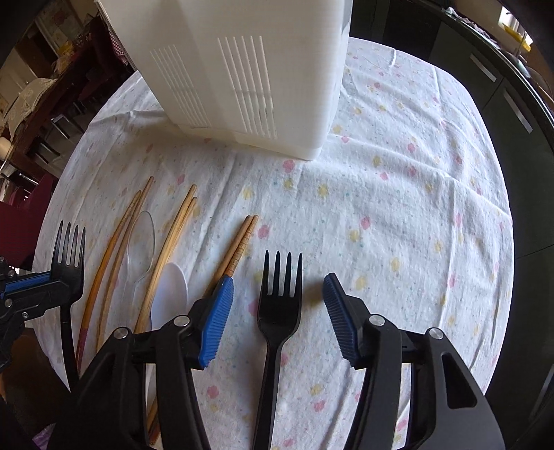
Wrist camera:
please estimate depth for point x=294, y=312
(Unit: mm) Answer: Around 120 mm.
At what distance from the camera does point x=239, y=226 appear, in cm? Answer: Approximately 14.1 cm.
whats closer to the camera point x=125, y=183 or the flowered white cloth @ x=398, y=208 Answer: Looks like the flowered white cloth @ x=398, y=208.
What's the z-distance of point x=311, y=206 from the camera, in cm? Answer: That's 14.1 cm.
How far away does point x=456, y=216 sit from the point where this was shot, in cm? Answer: The depth is 12.6 cm.
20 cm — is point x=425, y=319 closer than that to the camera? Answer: yep
